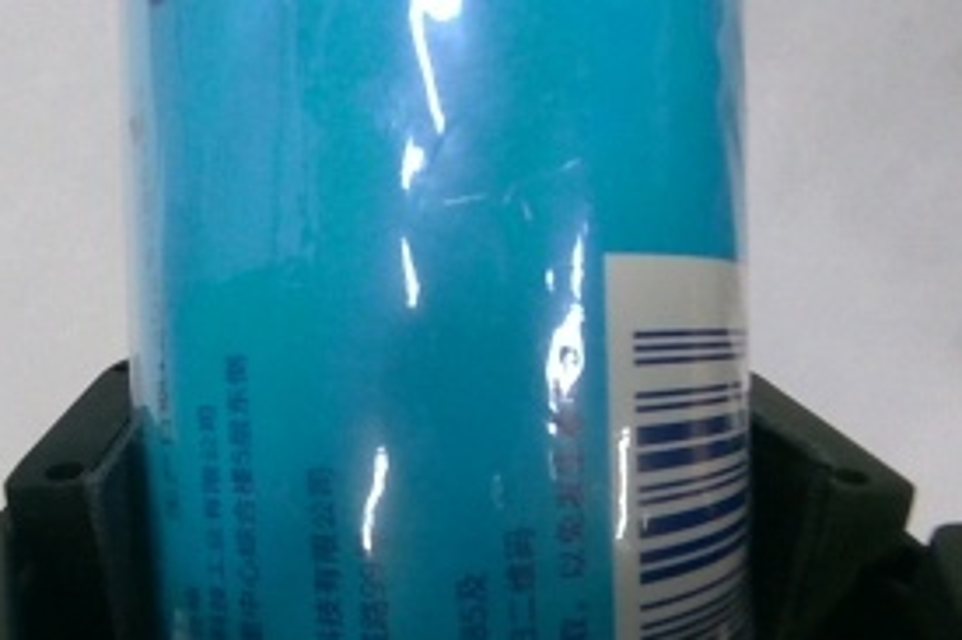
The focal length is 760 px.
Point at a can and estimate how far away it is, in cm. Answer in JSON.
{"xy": [439, 309], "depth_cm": 6.4}
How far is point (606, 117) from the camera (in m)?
0.065
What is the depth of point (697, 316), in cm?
7.1
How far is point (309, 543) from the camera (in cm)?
6.7
